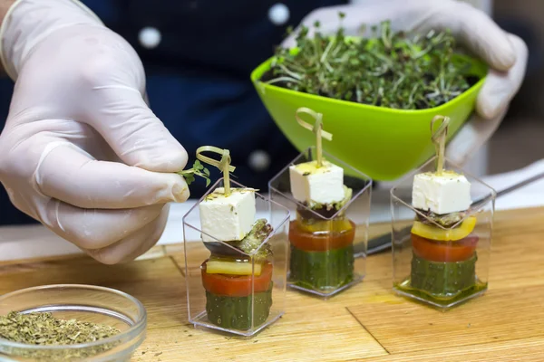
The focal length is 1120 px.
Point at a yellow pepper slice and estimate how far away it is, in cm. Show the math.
Pixel: (445, 233)
Opposite edges: (412, 233), (473, 229)
Span in the image = √((473 - 412)² + (233 - 229)²) = 61 px
Physical span ≈ 3.2 cm
Distance = focal length × physical span / span in the image = 1120 × 3.2 / 61 = 58.8 cm
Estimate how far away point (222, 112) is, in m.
0.757
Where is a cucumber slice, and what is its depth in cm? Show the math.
Pixel: (238, 309)
Opposite edges: (206, 311), (269, 308)
Span in the image = √((269 - 206)² + (311 - 308)²) = 63 px
Physical span ≈ 3.2 cm
Distance = focal length × physical span / span in the image = 1120 × 3.2 / 63 = 56.9 cm
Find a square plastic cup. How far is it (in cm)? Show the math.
Pixel: (239, 289)
Opposite edges: (228, 332), (245, 187)
Span in the image = √((245 - 228)² + (332 - 187)²) = 146 px
Physical span ≈ 7.3 cm
Distance = focal length × physical span / span in the image = 1120 × 7.3 / 146 = 56.0 cm
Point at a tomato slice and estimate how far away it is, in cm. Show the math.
Pixel: (237, 282)
Opposite edges: (202, 283), (271, 281)
Span in the image = √((271 - 202)² + (283 - 281)²) = 69 px
Physical span ≈ 3.4 cm
Distance = focal length × physical span / span in the image = 1120 × 3.4 / 69 = 55.2 cm
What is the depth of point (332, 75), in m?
0.664
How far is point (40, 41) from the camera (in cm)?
61.2
